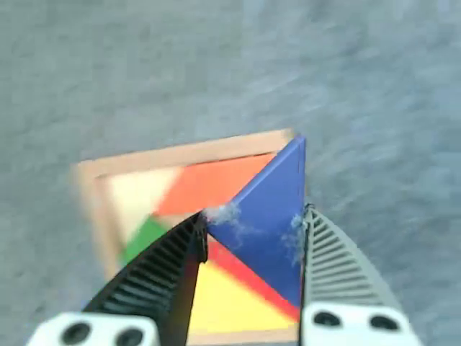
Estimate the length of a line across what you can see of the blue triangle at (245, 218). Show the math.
Physical size ≈ 3.5 cm
Edge pixels: (209, 217), (300, 221)
Size in pixels = √((300 − 209)² + (221 − 217)²) = 91 px
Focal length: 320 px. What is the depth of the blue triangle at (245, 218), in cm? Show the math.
Distance = focal length × physical size / size in pixels = 320 × 3.5 / 91 = 12.3 cm
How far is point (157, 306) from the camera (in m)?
0.083
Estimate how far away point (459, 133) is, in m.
0.158
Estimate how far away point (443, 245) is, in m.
0.170
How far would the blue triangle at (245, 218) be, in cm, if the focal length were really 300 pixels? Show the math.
Distance = focal length × physical size / size in pixels = 300 × 3.5 / 91 = 11.5 cm
